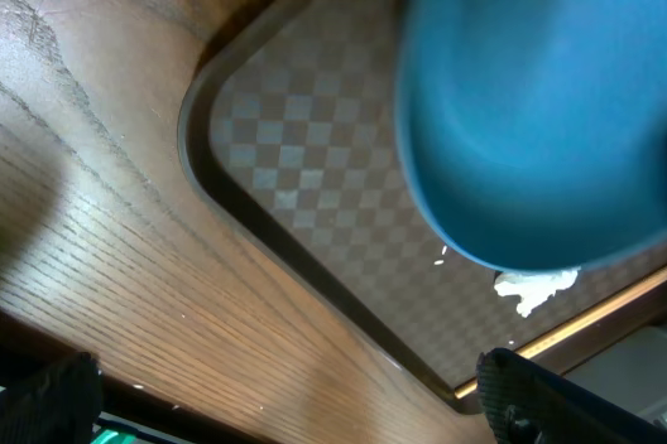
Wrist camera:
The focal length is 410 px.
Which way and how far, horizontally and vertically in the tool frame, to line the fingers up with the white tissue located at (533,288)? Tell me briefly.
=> You'd move 18.9 centimeters to the right and 10.6 centimeters down.
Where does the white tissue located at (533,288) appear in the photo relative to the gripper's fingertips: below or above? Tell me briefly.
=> In the photo, the white tissue located at (533,288) is above the gripper's fingertips.
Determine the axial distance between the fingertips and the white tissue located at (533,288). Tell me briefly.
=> Something like 18.8 centimeters.
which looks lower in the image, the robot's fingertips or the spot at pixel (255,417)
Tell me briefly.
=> The spot at pixel (255,417) is lower in the image.
